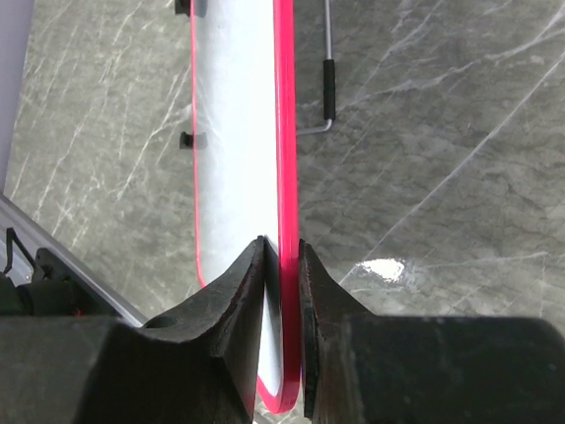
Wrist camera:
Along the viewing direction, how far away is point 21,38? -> approximately 24.9 in
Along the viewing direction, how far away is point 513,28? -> approximately 10.3 in
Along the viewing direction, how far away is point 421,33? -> approximately 11.7 in
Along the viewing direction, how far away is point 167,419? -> approximately 1.9 in
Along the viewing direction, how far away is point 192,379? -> approximately 2.2 in
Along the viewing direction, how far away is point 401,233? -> approximately 12.3 in
